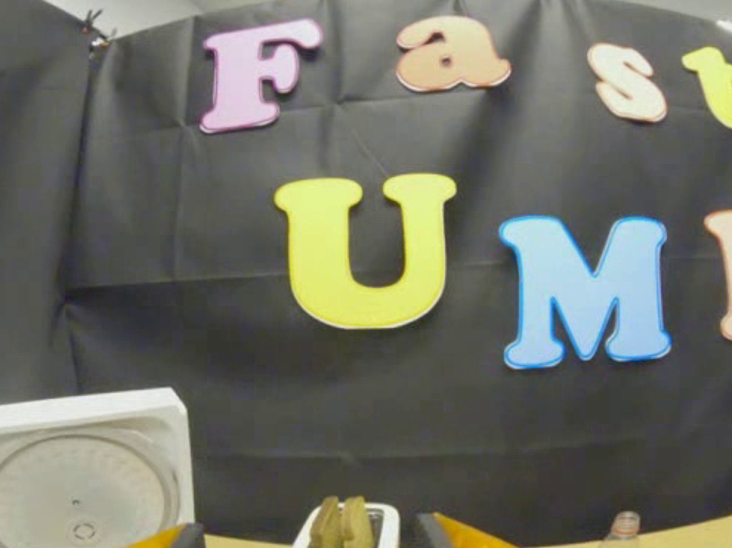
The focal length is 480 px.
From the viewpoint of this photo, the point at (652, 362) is 0.826 m away.
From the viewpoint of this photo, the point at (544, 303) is 0.877 m away.
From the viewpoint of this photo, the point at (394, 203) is 0.934 m away.
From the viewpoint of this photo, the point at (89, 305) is 0.953 m away.
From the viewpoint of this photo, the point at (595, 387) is 0.844 m away.
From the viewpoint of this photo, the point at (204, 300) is 0.935 m away.
